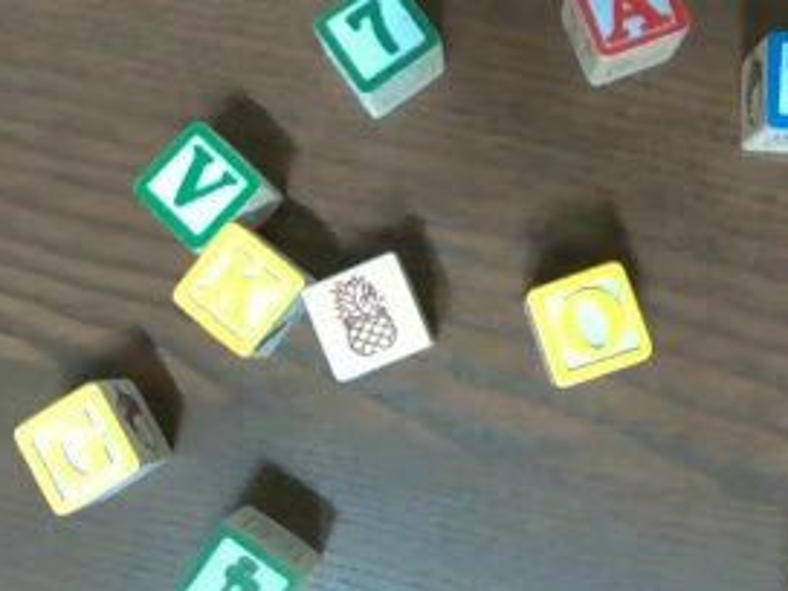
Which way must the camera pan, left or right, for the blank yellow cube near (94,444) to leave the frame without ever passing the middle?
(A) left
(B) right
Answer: (B) right
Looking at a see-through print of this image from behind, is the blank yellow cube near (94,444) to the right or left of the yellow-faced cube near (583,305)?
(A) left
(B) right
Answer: (B) right
